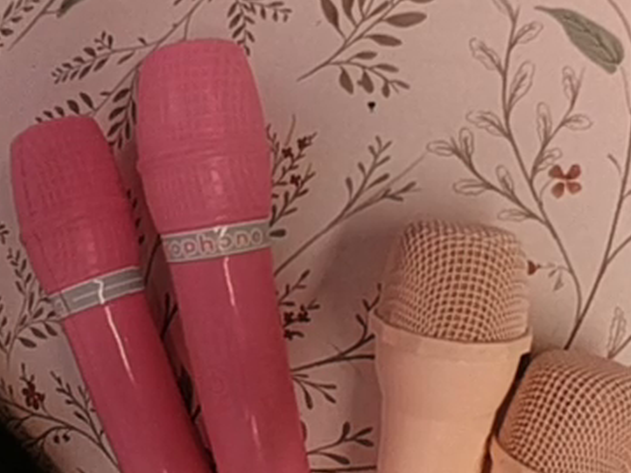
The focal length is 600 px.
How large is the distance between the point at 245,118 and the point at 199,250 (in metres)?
0.044

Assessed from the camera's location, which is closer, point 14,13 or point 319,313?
point 319,313

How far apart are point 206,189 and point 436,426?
9.8cm

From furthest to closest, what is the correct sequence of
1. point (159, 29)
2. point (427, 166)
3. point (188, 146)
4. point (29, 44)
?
point (29, 44) > point (159, 29) > point (427, 166) > point (188, 146)

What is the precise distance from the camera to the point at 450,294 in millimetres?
158

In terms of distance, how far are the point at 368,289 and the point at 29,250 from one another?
12.4cm

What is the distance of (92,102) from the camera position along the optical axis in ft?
0.786

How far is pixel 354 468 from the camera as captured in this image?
8.47 inches

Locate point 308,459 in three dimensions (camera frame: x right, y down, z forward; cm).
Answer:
(-0.4, 8.5, 22.0)

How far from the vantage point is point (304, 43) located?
212mm

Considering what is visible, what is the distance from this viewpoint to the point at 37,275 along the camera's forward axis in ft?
0.664

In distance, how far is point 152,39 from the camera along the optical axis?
0.754 ft

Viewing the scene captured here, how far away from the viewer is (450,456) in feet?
0.546

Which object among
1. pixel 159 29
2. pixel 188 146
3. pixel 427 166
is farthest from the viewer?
pixel 159 29

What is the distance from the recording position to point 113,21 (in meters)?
0.235

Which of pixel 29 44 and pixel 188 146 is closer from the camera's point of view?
pixel 188 146

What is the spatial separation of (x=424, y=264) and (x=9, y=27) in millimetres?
228

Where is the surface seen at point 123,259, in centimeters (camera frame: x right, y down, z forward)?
(-6.8, 0.8, 20.6)

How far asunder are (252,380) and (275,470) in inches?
1.30

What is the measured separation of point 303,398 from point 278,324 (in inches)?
1.51

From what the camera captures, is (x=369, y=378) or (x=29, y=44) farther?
(x=29, y=44)

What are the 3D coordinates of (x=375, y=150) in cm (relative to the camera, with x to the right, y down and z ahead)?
(2.1, -3.0, 20.7)

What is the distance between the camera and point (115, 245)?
8.05 inches
